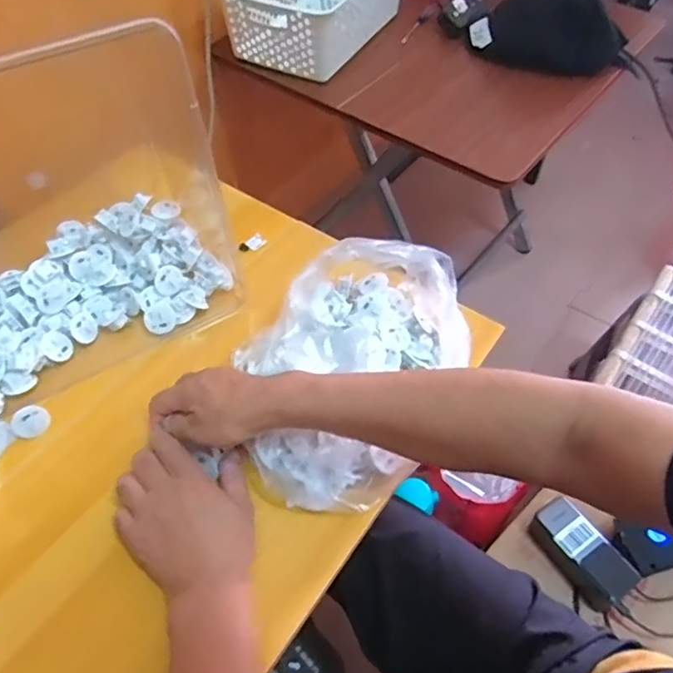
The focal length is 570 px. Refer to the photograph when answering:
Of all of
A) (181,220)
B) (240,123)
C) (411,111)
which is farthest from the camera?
(240,123)

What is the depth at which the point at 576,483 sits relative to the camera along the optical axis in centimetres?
36.7

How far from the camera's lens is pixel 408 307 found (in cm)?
62.4

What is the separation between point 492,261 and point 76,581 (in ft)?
3.81

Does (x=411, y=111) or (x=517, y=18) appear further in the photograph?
(x=411, y=111)

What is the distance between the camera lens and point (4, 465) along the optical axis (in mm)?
532

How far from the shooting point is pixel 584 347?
1.22 metres

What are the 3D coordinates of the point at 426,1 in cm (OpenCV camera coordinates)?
(15.0, -56.2, 95.0)

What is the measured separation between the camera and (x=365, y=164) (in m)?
1.00

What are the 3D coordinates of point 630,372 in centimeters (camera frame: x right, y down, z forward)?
(42.4, 5.2, 81.3)

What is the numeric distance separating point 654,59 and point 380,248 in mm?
1664

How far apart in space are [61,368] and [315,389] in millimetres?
318

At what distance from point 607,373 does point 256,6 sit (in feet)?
2.40

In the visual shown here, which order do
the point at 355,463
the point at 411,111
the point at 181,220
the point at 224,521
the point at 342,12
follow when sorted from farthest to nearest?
the point at 411,111
the point at 342,12
the point at 181,220
the point at 355,463
the point at 224,521

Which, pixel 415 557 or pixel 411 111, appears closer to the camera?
pixel 415 557

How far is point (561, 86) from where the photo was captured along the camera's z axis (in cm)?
88.6

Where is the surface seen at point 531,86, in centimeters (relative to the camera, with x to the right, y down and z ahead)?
(31.0, -39.8, 90.3)

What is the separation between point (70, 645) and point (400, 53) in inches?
36.08

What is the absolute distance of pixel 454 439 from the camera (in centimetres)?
39.6

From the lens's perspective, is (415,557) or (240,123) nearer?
(415,557)

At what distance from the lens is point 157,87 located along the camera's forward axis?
0.73 metres

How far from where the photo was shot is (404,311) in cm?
62.0

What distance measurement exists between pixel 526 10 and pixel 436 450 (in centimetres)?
77.6
